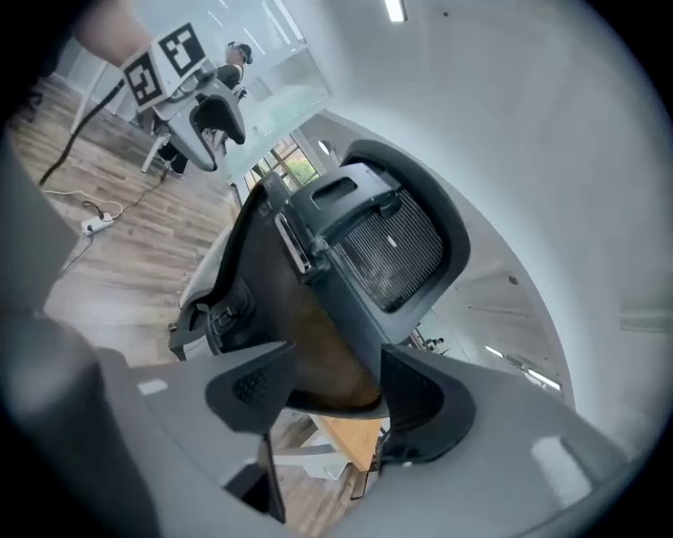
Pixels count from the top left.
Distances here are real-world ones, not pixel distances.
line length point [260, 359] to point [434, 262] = 20.5 centimeters
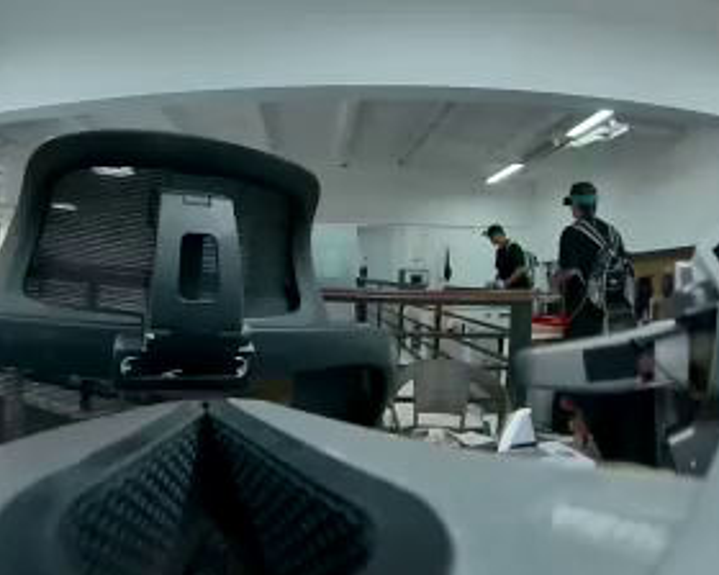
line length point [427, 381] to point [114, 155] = 192.2 centimeters
